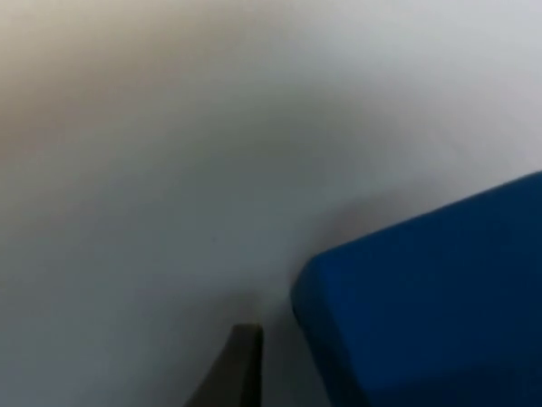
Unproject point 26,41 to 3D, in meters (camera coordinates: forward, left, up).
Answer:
(0.165, 0.072, 0.048)

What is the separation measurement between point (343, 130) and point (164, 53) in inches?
2.29

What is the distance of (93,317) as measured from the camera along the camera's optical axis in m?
0.142

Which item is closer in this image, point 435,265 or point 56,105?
point 435,265

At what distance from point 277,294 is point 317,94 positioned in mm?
61

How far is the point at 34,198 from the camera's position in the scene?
15.0cm

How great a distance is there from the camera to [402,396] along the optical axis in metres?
0.088

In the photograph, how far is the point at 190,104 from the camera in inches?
6.36

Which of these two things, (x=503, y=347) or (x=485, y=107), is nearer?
(x=503, y=347)

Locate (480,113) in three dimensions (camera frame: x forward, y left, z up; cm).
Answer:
(16.6, -6.2, 2.7)

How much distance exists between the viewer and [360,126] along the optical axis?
0.163 meters

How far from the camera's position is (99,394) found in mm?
136

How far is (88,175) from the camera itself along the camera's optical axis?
6.03 inches

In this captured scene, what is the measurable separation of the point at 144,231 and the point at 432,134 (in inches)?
3.44

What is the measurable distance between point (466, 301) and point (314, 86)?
9.2 centimetres

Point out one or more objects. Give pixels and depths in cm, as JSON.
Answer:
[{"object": "blue cube", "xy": [440, 301], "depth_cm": 9.2}]

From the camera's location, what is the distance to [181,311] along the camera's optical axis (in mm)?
143
